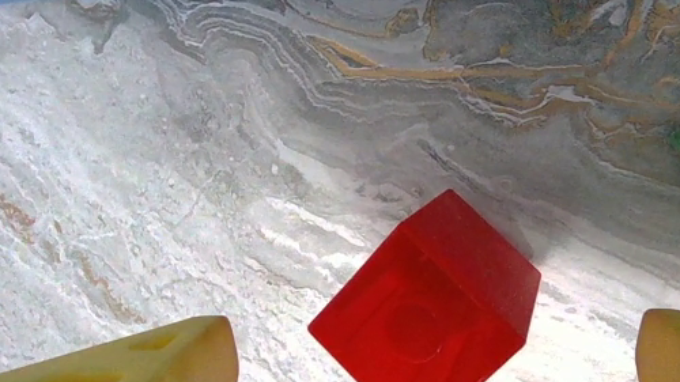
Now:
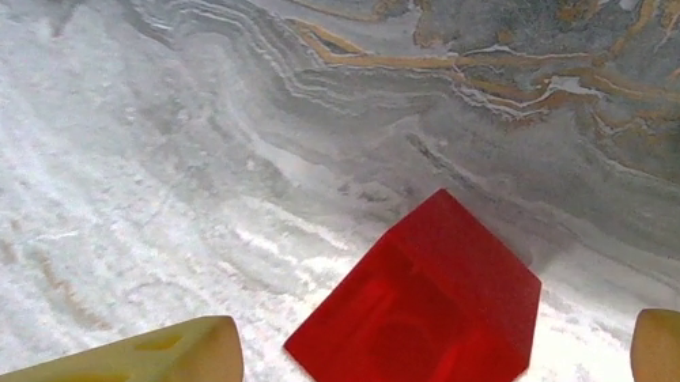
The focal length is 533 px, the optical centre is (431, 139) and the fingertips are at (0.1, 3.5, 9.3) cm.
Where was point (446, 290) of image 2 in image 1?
[452, 276]
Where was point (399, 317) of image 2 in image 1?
[411, 301]
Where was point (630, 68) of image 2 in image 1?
[619, 78]
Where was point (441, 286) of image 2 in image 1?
[447, 273]
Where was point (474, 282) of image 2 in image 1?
[480, 273]
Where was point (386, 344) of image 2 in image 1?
[401, 326]
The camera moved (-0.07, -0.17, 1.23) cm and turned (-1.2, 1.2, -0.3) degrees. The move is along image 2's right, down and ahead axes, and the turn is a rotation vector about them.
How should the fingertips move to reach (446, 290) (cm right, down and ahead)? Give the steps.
In image 1: (452, 276)
Lens distortion: small
Corrected for the turn = (452, 276) rotated by (1.2, -1.2, 0.3) degrees = (440, 264)
Disparity in y = 264 − 290 = -26 px
Pixels from centre = 264 − 139 = 125 px
Depth = (focal length × move down − pixels from centre × move ahead) ÷ disparity = (533 × (-0.17) − 125 × 1.23) ÷ (-26) = (-90.61 − 153.75) ÷ (-26) = -244.36 ÷ (-26) = 9.4 cm
Right of the camera = (x − centre x) × depth ÷ focal length = (446 − 431) × 9.4 ÷ 533 = 0.3 cm
Down from the camera = (y − centre y) × depth ÷ focal length = (290 − 139) × 9.4 ÷ 533 = 2.7 cm
Offset = (right, down, depth) − fingertips = (0.3, 2.7, 9.4) − (0.1, 3.5, 9.3) = (0.2, -0.8, 0.1) cm
Between the fingers? yes
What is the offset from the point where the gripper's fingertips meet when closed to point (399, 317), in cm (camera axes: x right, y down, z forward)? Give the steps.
In image 1: (411, 301)
Lens distortion: small
Corrected for the turn = (411, 301) rotated by (1.2, -1.2, 0.3) degrees = (399, 289)
Disparity in y = 289 − 317 = -28 px
Pixels from centre = 289 − 139 = 150 px
Depth = (focal length × move down − pixels from centre × move ahead) ÷ disparity = (533 × (-0.17) − 150 × 1.23) ÷ (-28) = (-90.61 − 184.5) ÷ (-28) = -275.11 ÷ (-28) = 9.8 cm
Right of the camera = (x − centre x) × depth ÷ focal length = (399 − 431) × 9.8 ÷ 533 = -0.6 cm
Down from the camera = (y − centre y) × depth ÷ focal length = (317 − 139) × 9.8 ÷ 533 = 3.3 cm
Offset = (right, down, depth) − fingertips = (-0.6, 3.3, 9.8) − (0.1, 3.5, 9.3) = (-0.7, -0.2, 0.5) cm
Between the fingers? maybe
